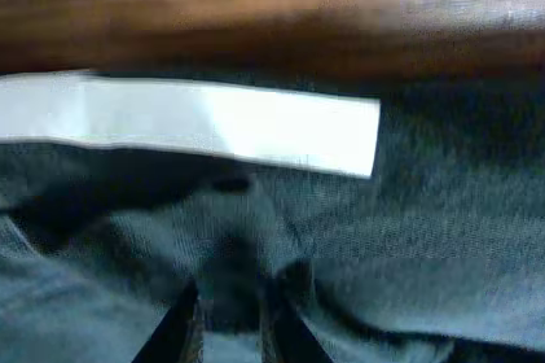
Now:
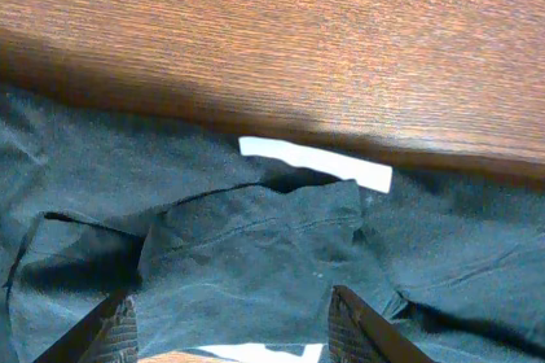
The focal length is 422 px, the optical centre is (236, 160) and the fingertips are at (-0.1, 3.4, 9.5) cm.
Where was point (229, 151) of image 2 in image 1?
out of view
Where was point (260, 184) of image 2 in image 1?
[7, 213]
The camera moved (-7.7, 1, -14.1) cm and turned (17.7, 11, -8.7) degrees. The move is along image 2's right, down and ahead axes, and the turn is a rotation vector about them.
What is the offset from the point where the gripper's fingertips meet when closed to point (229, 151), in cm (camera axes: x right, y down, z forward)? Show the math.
Match in image 1: out of view, so can't triangulate
Depth by eye ≈ 20.4 cm
Right of the camera = (x − centre x) × depth / focal length = (229 − 236) × 20.4 / 422 = -0.3 cm
Down from the camera = (y − centre y) × depth / focal length = (151 − 160) × 20.4 / 422 = -0.4 cm
Offset = (right, down, depth) − fingertips = (-0.3, -0.4, 20.4) − (-0.1, 3.4, 9.5) = (-0.2, -3.8, 10.9) cm
Between the fingers? no
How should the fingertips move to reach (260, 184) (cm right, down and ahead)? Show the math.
Match in image 1: (7, 213)
Lens distortion: small
Corrected for the turn = (7, 213) rotated by (-17.7, -11, 8.7) degrees = (-158, 322)
Disparity in x = -158 − 260 = -418 px
Pixels from centre = -158 − 236 = -394 px
Depth = (focal length × move right − pixels from centre × move ahead) / disparity = (422 × (-7.7) − (-394) × (-14.1)) / (-418) = (-3249.4 − 5555.4) / (-418) = -8804.8 / (-418) = 21.1 cm
Right of the camera = (x − centre x) × depth / focal length = (260 − 236) × 21.1 / 422 = 1.2 cm
Down from the camera = (y − centre y) × depth / focal length = (184 − 160) × 21.1 / 422 = 1.2 cm
Offset = (right, down, depth) − fingertips = (1.2, 1.2, 21.1) − (-0.1, 3.4, 9.5) = (1.3, -2.2, 11.6) cm
Between the fingers? no
